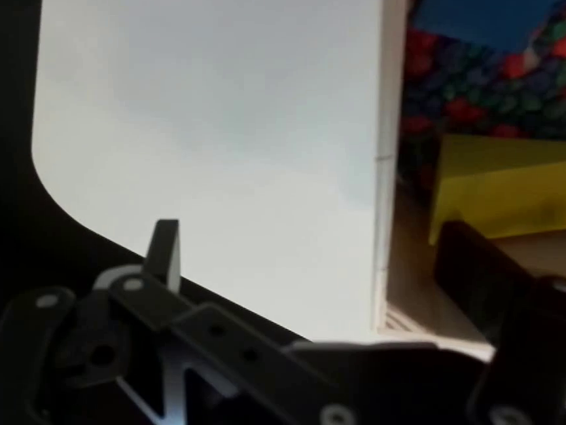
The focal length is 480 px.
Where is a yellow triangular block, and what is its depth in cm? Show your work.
Location: (519, 186)
Edges: (530, 140), (530, 232)
Size in the image = 232 − 140 = 92 px
Physical size ≈ 3.1 cm
Distance = focal length × physical size ÷ size in the image = 480 × 3.1 ÷ 92 = 16.2 cm
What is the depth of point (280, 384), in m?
0.076
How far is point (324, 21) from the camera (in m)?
0.156
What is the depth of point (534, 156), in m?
0.149
